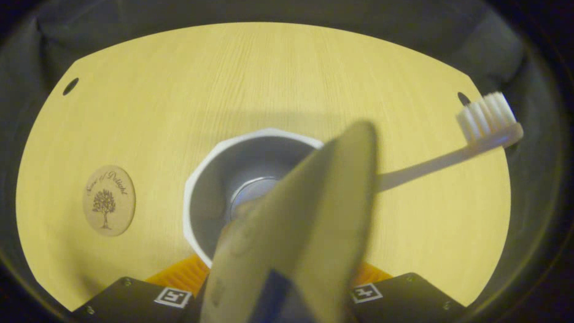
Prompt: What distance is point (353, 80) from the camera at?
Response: 9.2 in

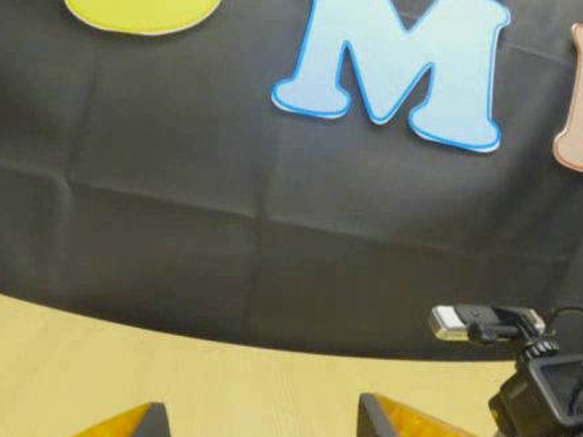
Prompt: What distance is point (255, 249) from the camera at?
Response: 30.2 in

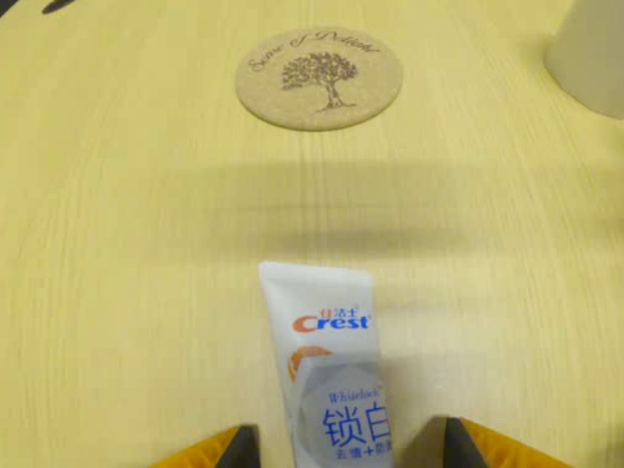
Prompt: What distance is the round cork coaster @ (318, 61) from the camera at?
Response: 8.5 in

